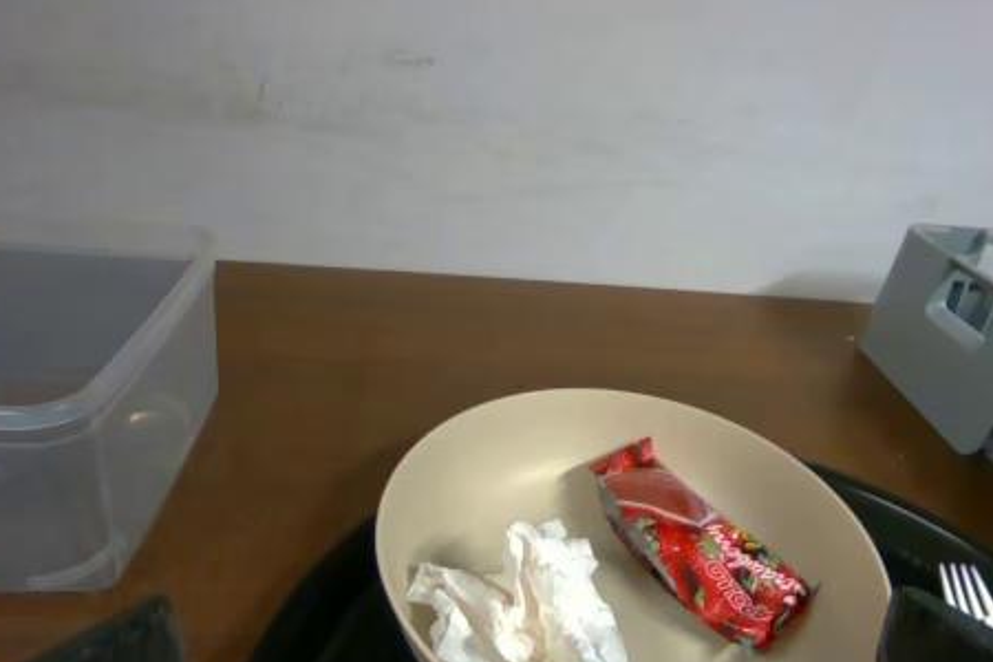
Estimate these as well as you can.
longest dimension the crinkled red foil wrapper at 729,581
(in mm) I'd guess 115 mm.
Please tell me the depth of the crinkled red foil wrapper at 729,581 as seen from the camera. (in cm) Around 29.7 cm.
